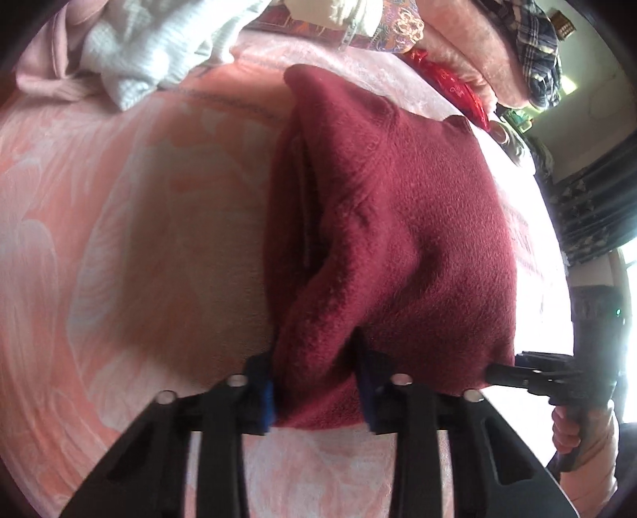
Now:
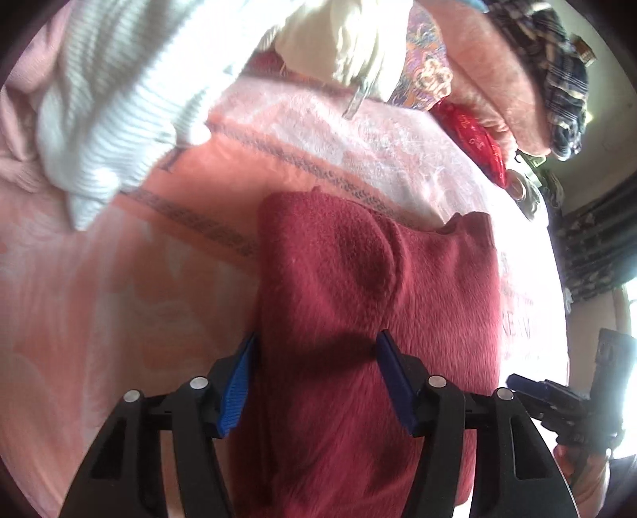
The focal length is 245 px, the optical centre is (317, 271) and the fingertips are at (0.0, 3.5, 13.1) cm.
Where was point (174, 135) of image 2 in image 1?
[211, 49]
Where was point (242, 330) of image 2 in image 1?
[268, 160]
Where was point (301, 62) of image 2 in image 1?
[304, 10]
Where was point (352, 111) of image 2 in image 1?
[344, 48]
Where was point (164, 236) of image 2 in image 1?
[200, 108]
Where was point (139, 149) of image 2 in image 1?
[191, 45]
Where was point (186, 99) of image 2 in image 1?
[224, 22]
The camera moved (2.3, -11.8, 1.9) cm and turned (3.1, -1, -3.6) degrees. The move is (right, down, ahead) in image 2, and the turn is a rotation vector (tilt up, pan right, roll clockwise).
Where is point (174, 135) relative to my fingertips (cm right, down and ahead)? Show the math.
Match in image 1: (211, 49)
Lens distortion: too large to triangulate
Estimated depth ~ 15.5 cm
Right of the camera ~ -11.8 cm
Down from the camera ~ -11.3 cm
Offset = (right, down, depth) - fingertips = (-11.8, -11.3, 15.5) - (0.0, 3.5, 13.1) = (-11.8, -14.8, 2.4) cm
Is that point where the fingertips would close? no
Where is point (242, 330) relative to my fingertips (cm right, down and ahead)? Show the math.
Match in image 1: (268, 160)
Lens distortion: too large to triangulate
Estimated depth ~ 16.2 cm
Right of the camera ~ -5.2 cm
Down from the camera ~ 4.1 cm
Offset = (right, down, depth) - fingertips = (-5.2, 4.1, 16.2) - (0.0, 3.5, 13.1) = (-5.2, 0.6, 3.1) cm
Is that point where the fingertips would close? no
